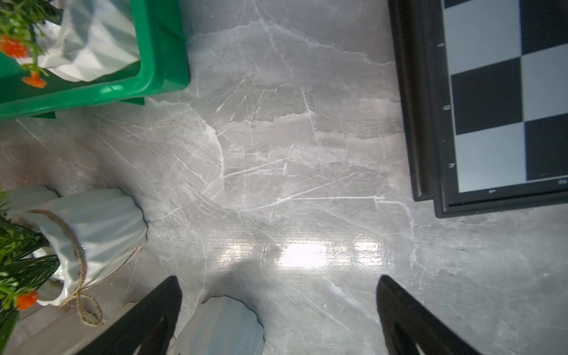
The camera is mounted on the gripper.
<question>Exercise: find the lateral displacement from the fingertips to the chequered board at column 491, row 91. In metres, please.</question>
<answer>0.129 right</answer>
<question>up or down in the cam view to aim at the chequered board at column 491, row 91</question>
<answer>up</answer>
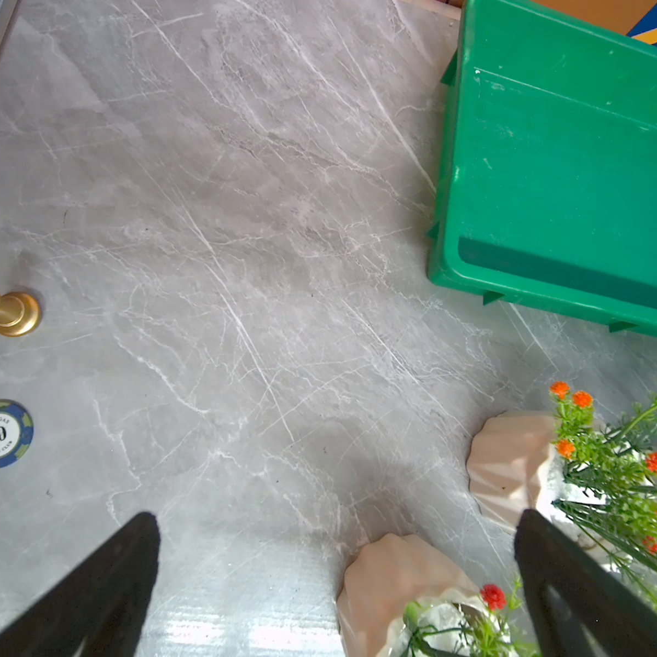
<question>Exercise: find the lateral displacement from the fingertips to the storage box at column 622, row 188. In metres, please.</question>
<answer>0.287 right</answer>
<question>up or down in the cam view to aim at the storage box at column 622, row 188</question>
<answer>up</answer>
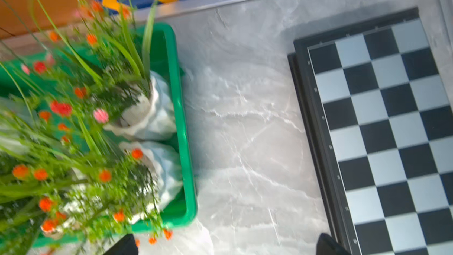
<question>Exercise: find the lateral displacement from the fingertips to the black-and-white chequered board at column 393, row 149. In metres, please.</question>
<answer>0.201 right</answer>
